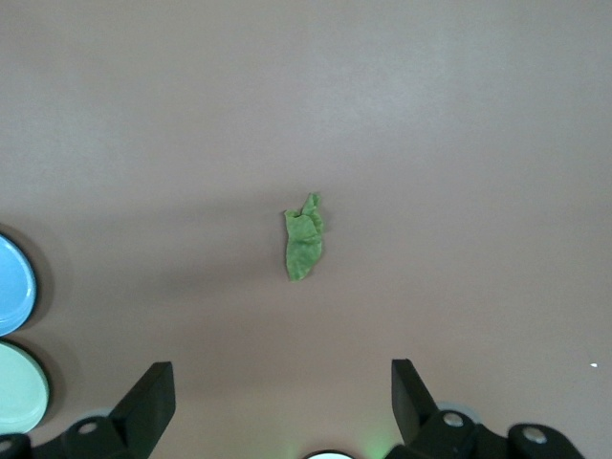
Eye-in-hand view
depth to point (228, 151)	22 in.
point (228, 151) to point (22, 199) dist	14 in.
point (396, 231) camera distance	23 in.
